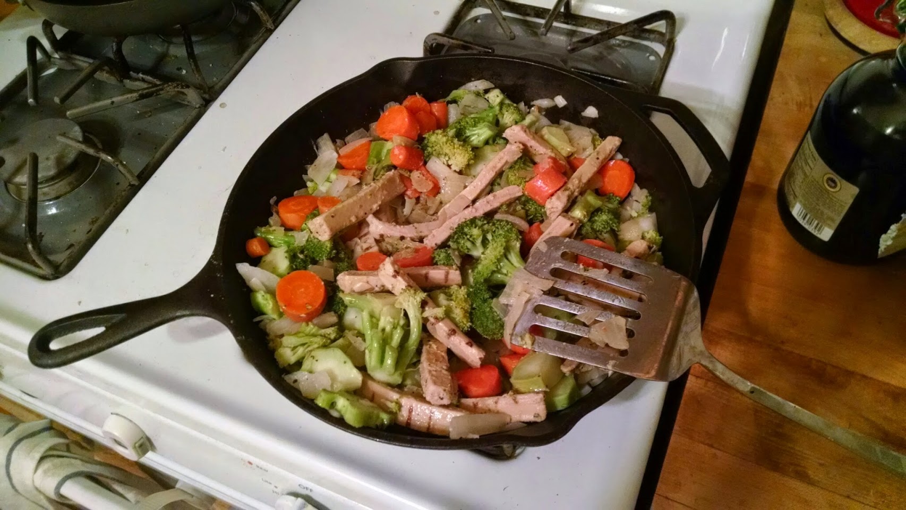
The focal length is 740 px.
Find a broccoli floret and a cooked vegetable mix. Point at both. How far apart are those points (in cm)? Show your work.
Broccoli floret: at (389, 331), depth ≈ 49.3 cm
Cooked vegetable mix: at (440, 261), depth ≈ 53.3 cm
Difference in the image plane ≈ 5.7 cm
Depth difference = 53.3 − 49.3 = 4.0 cm
Distance = √(difference in the image plane² + depth difference²) = √(5.7² + 4.0²) = 7.0 cm
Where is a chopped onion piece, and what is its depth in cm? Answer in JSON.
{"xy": [477, 425], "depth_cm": 44.6}
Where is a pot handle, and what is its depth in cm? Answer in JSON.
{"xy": [128, 321], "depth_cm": 43.9}
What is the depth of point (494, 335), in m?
0.500
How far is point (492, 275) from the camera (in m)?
0.524
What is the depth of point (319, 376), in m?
0.474
